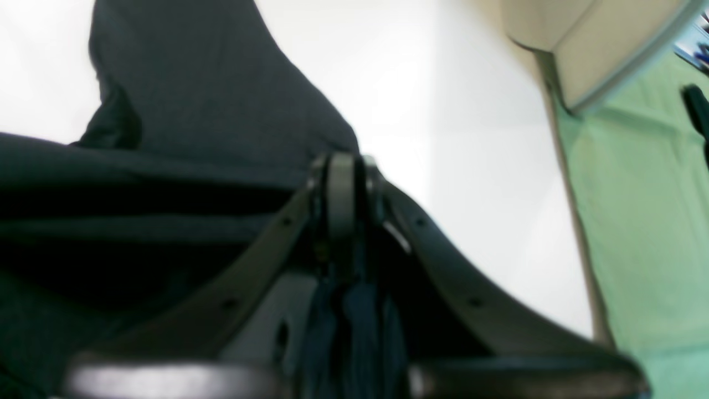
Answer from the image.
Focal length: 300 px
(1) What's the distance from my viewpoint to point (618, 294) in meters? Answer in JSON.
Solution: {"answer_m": 0.249}
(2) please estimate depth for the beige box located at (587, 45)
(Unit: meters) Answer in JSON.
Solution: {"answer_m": 0.313}
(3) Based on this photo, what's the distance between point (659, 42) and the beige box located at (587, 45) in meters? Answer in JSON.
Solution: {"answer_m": 0.073}
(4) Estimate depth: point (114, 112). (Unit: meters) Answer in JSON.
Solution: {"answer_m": 0.213}
